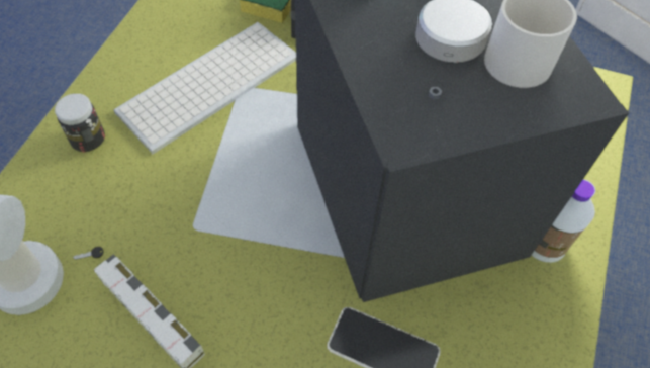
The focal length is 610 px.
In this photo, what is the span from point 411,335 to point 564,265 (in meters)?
0.281

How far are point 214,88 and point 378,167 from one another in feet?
1.923

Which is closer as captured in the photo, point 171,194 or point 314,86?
point 314,86

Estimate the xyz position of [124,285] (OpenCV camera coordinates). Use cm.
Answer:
(-30.4, 15.5, 91.4)

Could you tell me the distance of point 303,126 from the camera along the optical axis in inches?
42.29

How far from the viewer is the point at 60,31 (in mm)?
2289

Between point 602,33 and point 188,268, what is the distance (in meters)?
1.973

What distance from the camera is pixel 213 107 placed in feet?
3.762

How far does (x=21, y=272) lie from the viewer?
34.72 inches

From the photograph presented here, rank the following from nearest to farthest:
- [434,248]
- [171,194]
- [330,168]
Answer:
[434,248] → [330,168] → [171,194]

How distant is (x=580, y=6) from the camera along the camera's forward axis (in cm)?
236.0

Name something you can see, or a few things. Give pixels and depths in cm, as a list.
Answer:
- keyboard (204, 87): 117.0 cm
- jar (80, 122): 103.5 cm
- phone (384, 349): 91.3 cm
- box (150, 312): 89.2 cm

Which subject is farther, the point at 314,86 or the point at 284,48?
the point at 284,48

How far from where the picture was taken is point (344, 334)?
923 mm

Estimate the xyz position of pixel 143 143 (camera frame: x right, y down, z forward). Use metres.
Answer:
(-0.336, -0.076, 1.107)

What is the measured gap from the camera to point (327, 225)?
103.1cm

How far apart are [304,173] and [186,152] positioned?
222 millimetres

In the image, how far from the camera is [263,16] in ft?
4.259
